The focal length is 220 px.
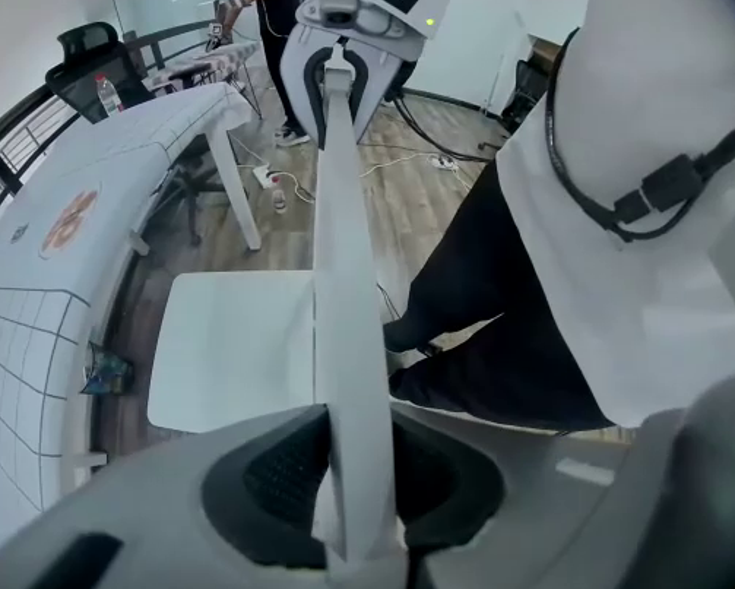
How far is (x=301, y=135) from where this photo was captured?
1.46m

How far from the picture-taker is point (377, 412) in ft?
0.28

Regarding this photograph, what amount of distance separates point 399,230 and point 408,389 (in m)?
0.90

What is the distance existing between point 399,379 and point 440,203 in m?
1.20

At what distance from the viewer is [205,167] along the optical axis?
3.419 feet

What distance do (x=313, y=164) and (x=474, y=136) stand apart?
1.98m

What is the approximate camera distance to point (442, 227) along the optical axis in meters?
1.33

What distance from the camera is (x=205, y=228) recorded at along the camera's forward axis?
1031 mm

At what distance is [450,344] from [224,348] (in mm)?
889

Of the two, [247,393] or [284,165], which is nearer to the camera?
[247,393]

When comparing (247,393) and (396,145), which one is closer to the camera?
(247,393)

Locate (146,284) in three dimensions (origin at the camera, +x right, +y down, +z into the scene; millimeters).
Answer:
(-1140, -62, 823)

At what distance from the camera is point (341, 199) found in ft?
0.39

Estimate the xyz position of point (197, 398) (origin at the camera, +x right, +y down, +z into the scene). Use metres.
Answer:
(-0.357, 0.224, 0.363)

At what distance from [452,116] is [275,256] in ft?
9.59

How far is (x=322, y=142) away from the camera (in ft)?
0.62

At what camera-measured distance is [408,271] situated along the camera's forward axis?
44.75 inches

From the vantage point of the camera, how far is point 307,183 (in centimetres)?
132.0

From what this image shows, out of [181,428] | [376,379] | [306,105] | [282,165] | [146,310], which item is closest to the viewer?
[376,379]

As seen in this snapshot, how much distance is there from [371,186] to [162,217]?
1.38 meters

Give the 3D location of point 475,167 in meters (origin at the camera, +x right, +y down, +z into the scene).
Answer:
(0.998, -1.143, 1.784)

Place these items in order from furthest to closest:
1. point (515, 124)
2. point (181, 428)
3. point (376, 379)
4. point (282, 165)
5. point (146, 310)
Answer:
point (515, 124), point (282, 165), point (146, 310), point (181, 428), point (376, 379)

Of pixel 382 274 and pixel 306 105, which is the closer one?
pixel 306 105
